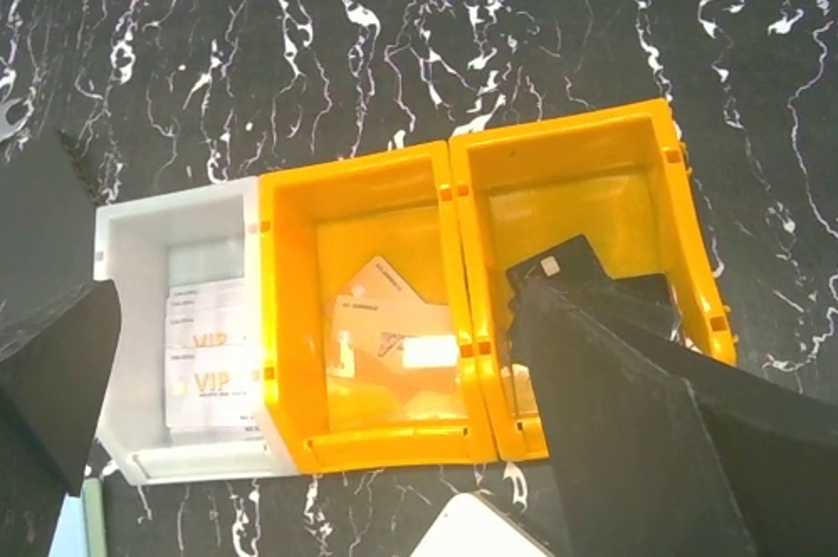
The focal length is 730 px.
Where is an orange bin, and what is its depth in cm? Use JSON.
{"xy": [355, 210], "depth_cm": 49.5}
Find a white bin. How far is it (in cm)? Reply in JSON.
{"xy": [177, 240], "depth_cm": 54.1}
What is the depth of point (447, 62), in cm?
52.8
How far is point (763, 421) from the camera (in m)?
0.072
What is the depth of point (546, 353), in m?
0.133
